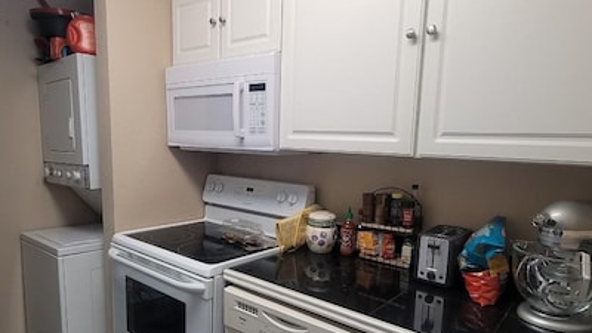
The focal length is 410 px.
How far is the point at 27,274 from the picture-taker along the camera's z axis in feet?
7.70

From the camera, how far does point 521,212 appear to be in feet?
4.78

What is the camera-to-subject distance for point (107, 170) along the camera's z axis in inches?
77.4

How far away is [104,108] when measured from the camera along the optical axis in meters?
1.95

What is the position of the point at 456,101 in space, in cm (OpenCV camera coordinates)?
(49, -19, 126)

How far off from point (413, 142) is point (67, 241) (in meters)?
1.86

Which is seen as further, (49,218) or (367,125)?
(49,218)

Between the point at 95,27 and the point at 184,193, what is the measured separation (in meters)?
0.92

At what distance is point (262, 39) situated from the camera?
173cm

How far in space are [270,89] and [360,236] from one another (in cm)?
72

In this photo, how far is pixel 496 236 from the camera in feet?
4.34

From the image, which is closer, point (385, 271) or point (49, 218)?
point (385, 271)

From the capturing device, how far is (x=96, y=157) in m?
2.11

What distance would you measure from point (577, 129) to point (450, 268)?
57 cm

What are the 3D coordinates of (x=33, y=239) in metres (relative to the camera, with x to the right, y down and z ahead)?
(-1.48, 0.41, 2.24)

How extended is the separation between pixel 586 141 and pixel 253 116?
1159 mm

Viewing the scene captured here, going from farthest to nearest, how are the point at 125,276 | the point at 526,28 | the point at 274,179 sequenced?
the point at 274,179
the point at 125,276
the point at 526,28

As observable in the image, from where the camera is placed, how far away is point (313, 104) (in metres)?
1.59

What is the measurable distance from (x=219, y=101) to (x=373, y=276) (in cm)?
102

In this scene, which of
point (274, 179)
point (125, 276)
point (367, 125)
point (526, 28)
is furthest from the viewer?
point (274, 179)

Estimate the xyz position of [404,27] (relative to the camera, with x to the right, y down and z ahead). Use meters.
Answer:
(0.35, -0.44, 1.34)

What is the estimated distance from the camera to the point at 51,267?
2.08 m

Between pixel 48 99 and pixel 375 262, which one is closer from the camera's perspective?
pixel 375 262
